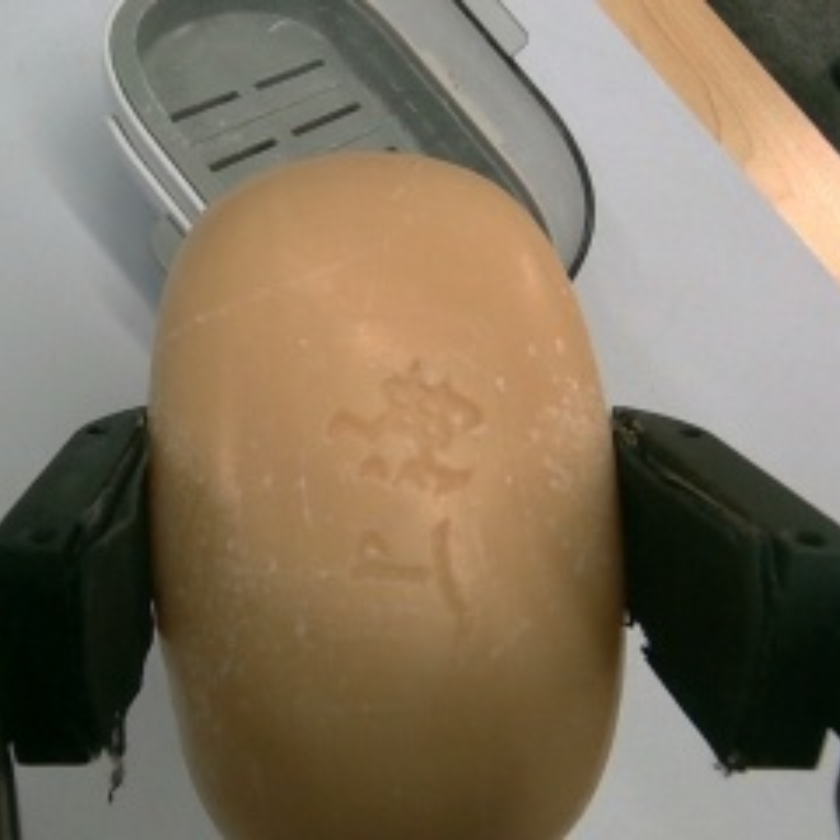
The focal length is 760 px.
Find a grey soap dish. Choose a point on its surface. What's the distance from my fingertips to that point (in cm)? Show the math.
Where the fingertips would meet: pixel (381, 463), depth ≈ 11.2 cm
Grey soap dish: pixel (281, 92), depth ≈ 20.5 cm
Ahead = object depth − fingertip depth = 20.5 − 11.2 = 9.3 cm
Right of the fingertips ≈ -1.9 cm
Down from the fingertips ≈ -9.5 cm
Distance = √(ahead² + right² + down²) = √(9.3² + (-1.9)² + (-9.5)²) = 13.4 cm
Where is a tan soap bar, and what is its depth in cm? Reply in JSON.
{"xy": [386, 526], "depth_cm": 7.5}
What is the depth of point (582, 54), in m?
0.260
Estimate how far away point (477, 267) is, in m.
0.086
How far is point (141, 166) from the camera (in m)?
0.175
